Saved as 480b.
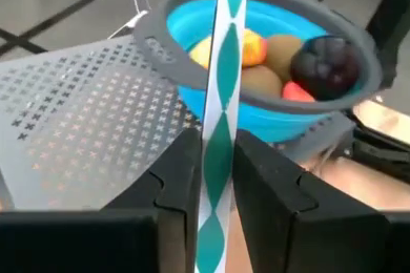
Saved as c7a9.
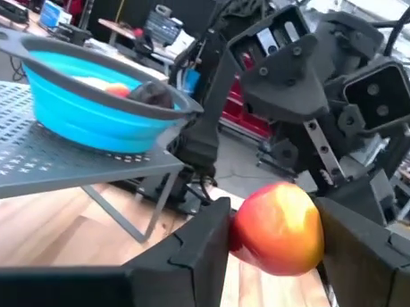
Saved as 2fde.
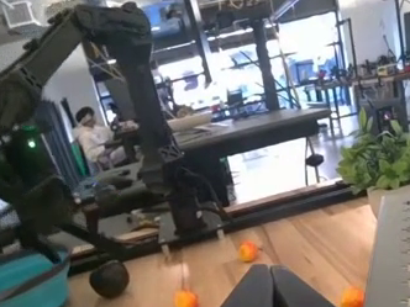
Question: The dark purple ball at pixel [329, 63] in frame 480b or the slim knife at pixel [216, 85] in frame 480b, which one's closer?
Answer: slim knife

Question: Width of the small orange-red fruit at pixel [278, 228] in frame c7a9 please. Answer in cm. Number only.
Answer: 2.8

